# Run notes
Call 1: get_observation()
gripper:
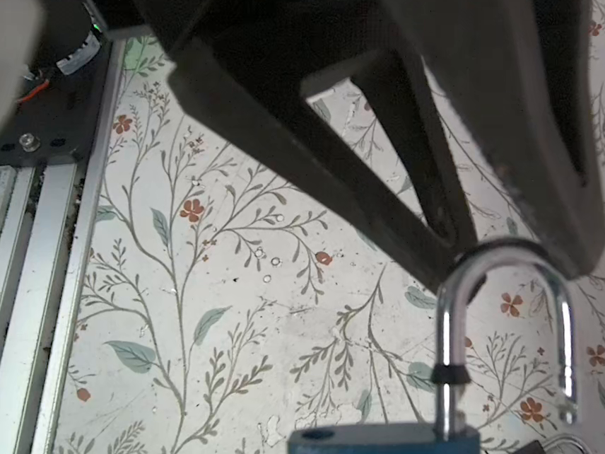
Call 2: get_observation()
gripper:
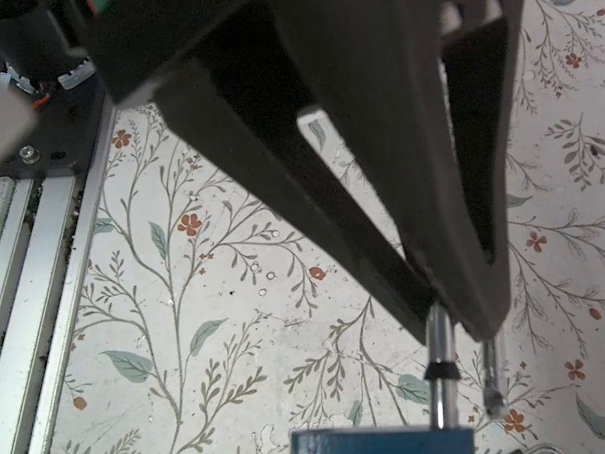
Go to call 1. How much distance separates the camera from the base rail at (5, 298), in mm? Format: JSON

{"value_mm": 336}

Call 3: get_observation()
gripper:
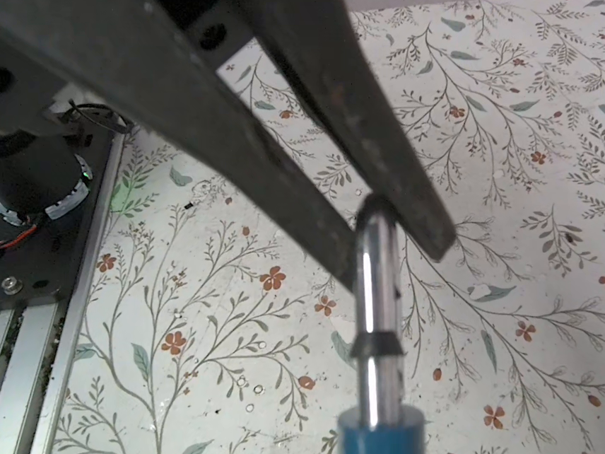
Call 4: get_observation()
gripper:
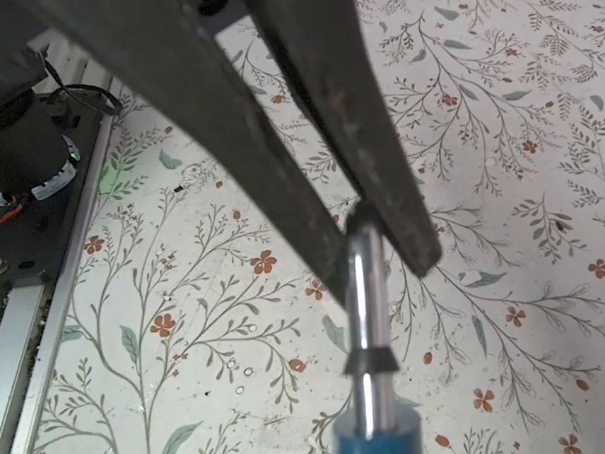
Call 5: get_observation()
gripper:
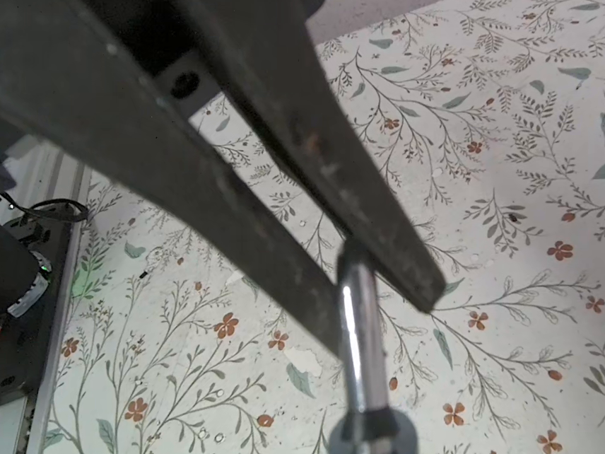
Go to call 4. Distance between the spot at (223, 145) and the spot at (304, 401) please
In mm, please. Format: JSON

{"value_mm": 245}

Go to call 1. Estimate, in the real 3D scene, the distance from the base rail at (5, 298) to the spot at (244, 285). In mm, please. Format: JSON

{"value_mm": 152}

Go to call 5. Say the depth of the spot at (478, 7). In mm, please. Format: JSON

{"value_mm": 554}

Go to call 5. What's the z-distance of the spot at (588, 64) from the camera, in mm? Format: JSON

{"value_mm": 428}

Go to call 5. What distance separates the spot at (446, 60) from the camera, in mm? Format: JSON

{"value_mm": 502}

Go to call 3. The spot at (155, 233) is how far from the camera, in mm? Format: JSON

{"value_mm": 405}

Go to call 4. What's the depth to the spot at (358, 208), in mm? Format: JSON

{"value_mm": 79}

